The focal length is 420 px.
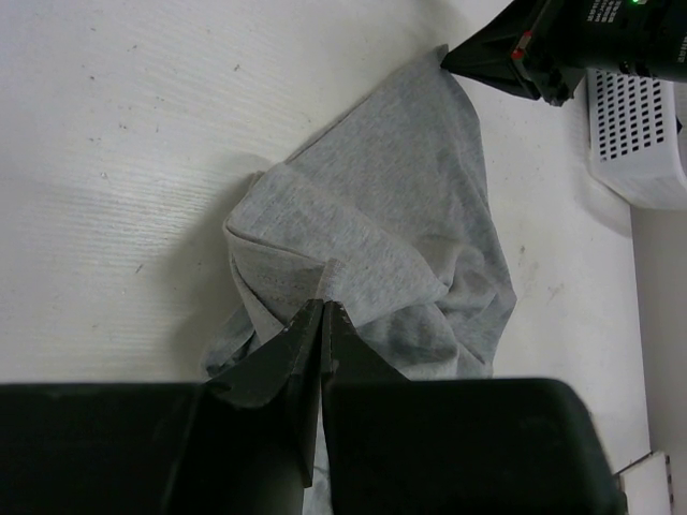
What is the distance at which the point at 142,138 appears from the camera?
0.204 meters

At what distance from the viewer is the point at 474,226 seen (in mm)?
363

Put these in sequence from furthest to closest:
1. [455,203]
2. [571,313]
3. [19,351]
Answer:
[571,313] → [455,203] → [19,351]

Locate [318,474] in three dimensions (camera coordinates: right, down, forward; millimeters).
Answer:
(-3, 31, 62)

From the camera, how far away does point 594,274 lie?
55.9 centimetres

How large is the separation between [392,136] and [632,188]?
47.0 cm

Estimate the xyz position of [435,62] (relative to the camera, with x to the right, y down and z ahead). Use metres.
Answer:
(0.086, -0.174, 0.360)

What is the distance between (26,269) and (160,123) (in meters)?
0.092

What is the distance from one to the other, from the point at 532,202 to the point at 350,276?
0.330 m

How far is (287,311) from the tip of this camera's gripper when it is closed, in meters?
0.048

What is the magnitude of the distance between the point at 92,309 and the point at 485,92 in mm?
400

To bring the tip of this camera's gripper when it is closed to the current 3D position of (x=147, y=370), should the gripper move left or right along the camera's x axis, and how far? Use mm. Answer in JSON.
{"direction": "left", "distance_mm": 83}

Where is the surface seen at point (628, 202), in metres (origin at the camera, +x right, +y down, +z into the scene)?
(0.484, -0.101, 0.684)

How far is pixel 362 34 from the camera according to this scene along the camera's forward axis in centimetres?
31.1

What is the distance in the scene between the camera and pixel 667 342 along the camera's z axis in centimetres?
67.1

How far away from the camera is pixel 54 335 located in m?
0.173

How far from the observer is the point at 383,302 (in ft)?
0.754

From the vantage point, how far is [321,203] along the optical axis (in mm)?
226

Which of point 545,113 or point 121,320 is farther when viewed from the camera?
point 545,113

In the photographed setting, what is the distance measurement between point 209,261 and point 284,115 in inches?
4.15

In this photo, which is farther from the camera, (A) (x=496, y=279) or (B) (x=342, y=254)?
(A) (x=496, y=279)

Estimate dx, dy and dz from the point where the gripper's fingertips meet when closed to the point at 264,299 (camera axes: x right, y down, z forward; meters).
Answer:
(-0.029, 0.000, 0.048)

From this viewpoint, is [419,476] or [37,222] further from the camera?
[37,222]

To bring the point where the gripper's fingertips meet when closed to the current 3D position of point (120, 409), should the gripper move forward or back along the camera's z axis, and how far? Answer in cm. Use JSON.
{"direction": "back", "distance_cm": 11.7}

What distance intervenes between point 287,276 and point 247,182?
0.241ft

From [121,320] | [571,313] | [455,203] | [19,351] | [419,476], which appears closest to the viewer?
[419,476]

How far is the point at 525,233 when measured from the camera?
445mm
